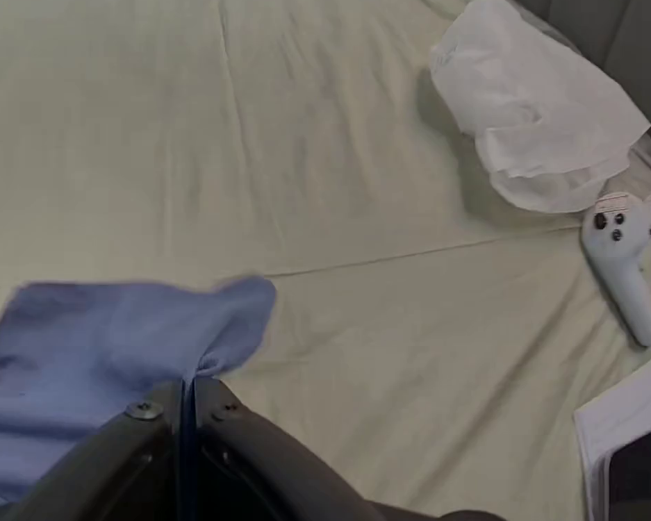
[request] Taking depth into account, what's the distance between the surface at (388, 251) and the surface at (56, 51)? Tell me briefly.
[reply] Roughly 43.7 centimetres in a straight line.
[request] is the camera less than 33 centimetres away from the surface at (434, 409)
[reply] Yes.
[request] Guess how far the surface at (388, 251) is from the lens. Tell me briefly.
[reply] Maybe 27.8 centimetres.
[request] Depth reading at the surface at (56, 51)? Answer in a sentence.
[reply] That's 34.7 centimetres.
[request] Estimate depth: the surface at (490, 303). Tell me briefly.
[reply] Looks like 27.2 centimetres.
